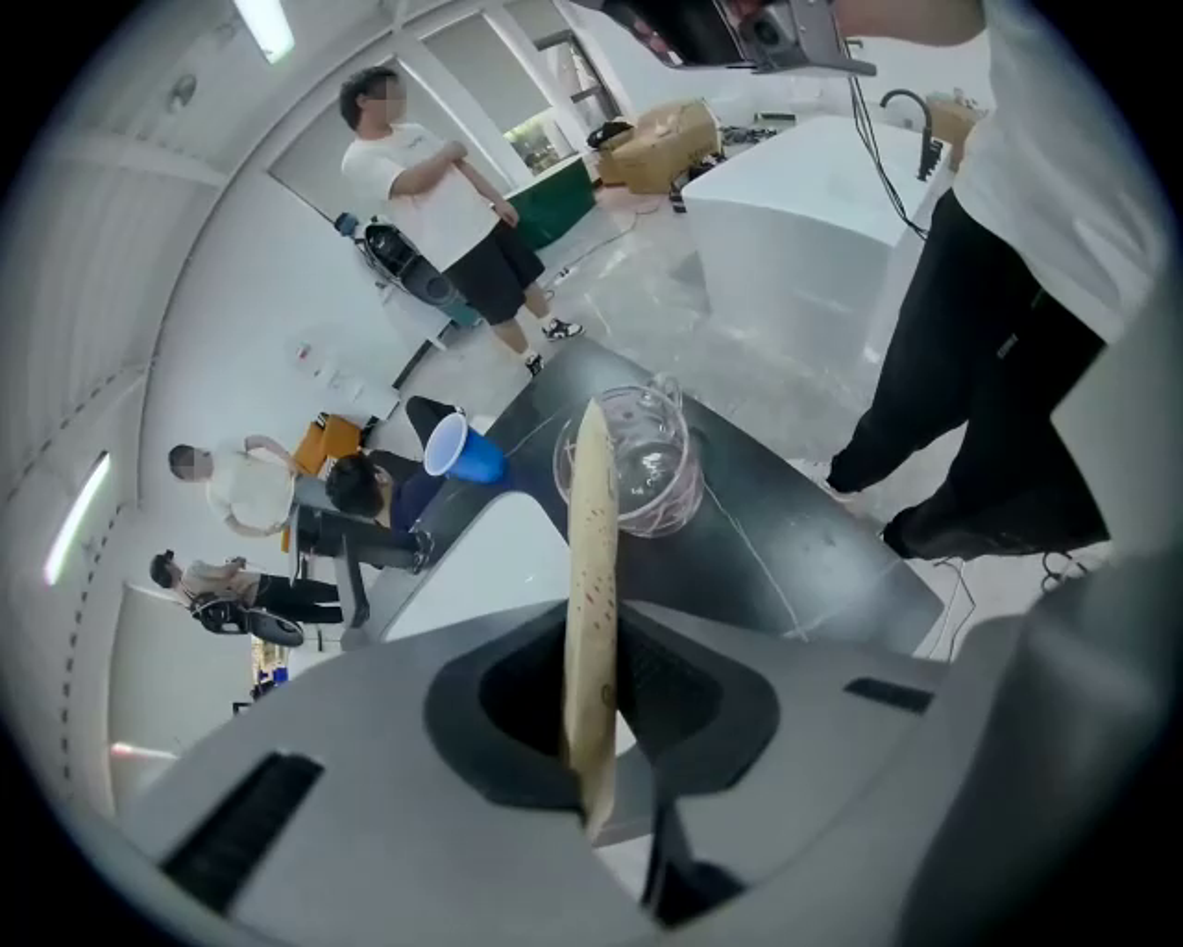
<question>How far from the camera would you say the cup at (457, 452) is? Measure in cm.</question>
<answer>It's 26.6 cm away.</answer>
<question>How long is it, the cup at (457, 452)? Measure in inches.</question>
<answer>3.4 in.</answer>
